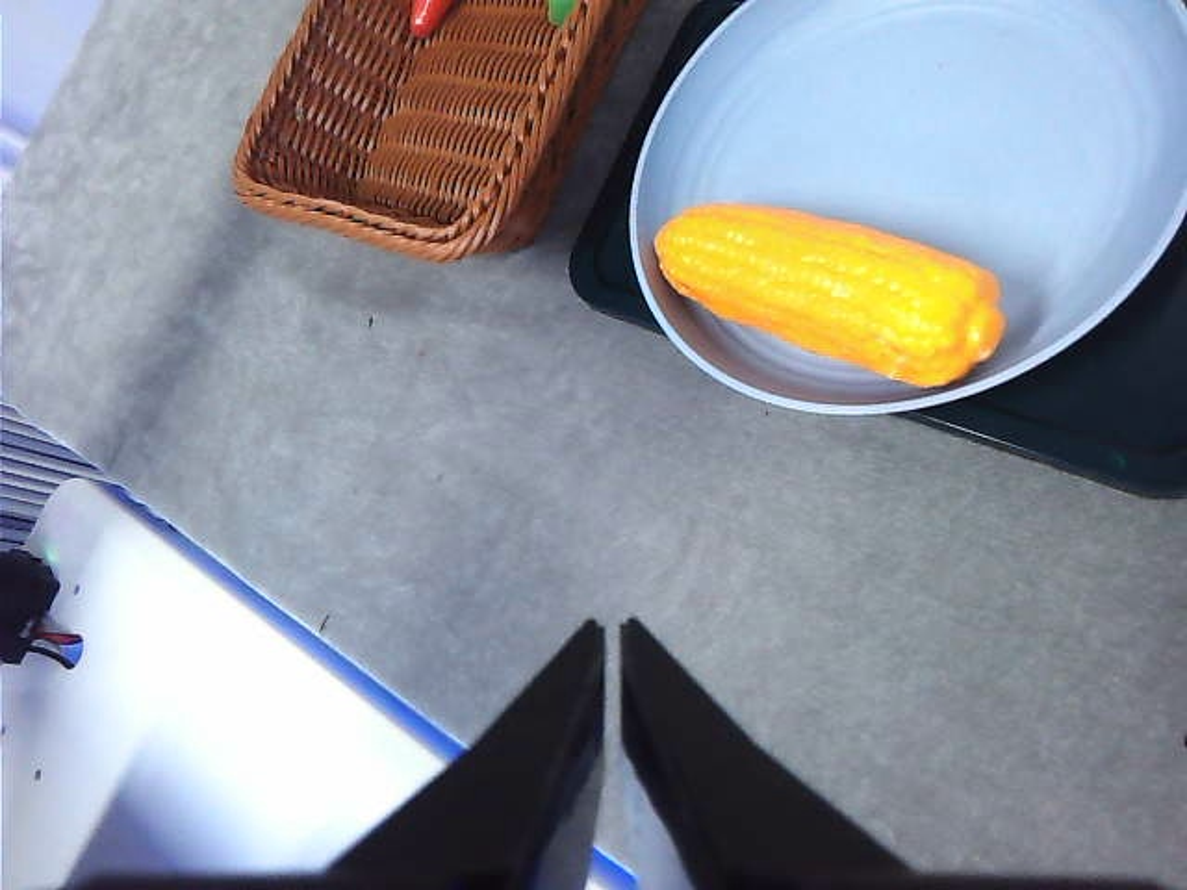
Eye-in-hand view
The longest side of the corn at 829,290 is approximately 13.2cm.
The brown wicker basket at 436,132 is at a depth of 46.0cm.
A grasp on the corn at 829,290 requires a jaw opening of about 4.6cm.
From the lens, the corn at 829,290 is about 28.0cm away.
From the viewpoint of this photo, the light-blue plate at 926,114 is 32.7cm away.
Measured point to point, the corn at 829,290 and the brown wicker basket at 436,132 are 27.3cm apart.
